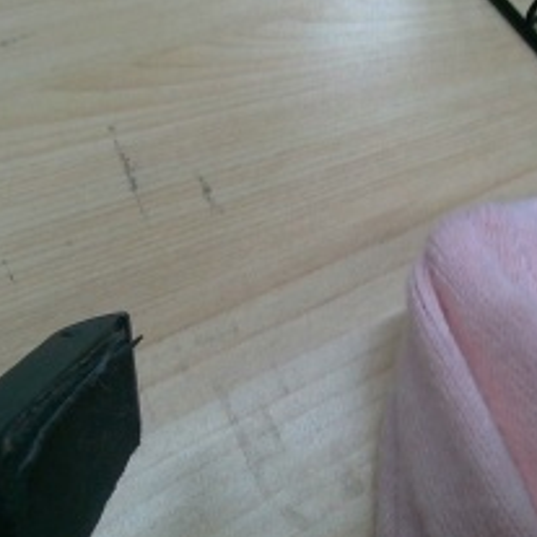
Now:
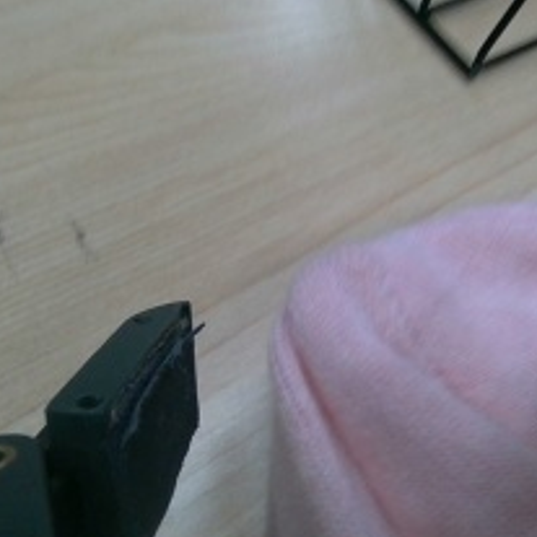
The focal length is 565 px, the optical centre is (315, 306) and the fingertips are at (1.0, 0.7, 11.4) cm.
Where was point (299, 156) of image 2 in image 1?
[409, 140]
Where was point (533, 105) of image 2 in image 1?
out of view
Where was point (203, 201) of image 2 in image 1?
[320, 170]
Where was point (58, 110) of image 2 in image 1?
[189, 78]
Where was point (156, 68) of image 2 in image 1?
[279, 50]
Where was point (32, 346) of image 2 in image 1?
[160, 283]
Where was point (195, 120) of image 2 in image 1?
[314, 99]
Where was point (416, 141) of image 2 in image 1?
[518, 136]
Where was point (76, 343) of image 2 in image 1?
[200, 285]
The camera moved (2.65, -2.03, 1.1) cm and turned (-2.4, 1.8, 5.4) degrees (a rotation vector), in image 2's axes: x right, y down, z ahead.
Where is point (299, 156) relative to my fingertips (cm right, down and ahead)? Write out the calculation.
In image 1: (409, 140)
Lens distortion: small
With the camera's turn undone = (409, 140) rotated by (2.4, -1.8, -5.4) degrees = (375, 107)
Disparity in x = 375 - 299 = 76 px
Pixels from centre = 375 - 315 = 60 px
Depth = (focal length * move right - pixels from centre * move ahead) / disparity = (565 * 2.65 - 60 * 1.1) / 76 = (1497.25 - 66) / 76 = 1431.25 / 76 = 18.8 cm
Right of the camera = (x - centre x) * depth / focal length = (299 - 315) * 18.8 / 565 = -0.5 cm
Down from the camera = (y - centre y) * depth / focal length = (156 - 306) * 18.8 / 565 = -5.0 cm
Offset = (right, down, depth) - fingertips = (-0.5, -5.0, 18.8) - (1.0, 0.7, 11.4) = (-1.5, -5.7, 7.4) cm
Is that point where the fingertips would close? no
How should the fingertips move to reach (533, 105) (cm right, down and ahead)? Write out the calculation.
In image 1: out of view, so can't triangulate
Estimated depth ≈ 20.2 cm
Right of the camera ≈ 7.9 cm
Down from the camera ≈ -7.3 cm
Offset = (right, down, depth) - fingertips = (7.9, -7.3, 20.2) - (1.0, 0.7, 11.4) = (6.9, -8.0, 8.8) cm
Is that point where the fingertips would close? no
